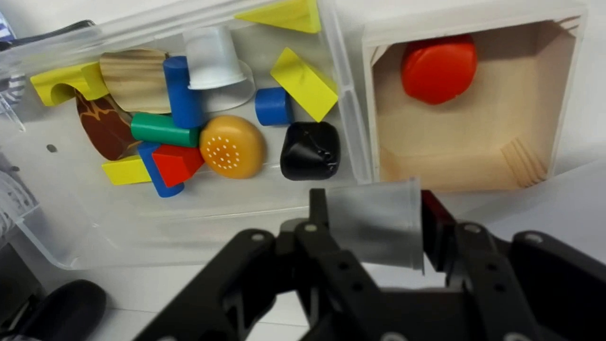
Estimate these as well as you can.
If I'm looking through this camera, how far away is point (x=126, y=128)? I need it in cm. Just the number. 36
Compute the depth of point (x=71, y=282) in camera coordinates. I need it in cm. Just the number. 57
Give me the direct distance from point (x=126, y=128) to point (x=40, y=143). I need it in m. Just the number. 0.15
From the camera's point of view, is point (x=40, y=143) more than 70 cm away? no
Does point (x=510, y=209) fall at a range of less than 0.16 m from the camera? no
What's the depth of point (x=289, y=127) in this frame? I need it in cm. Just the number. 32
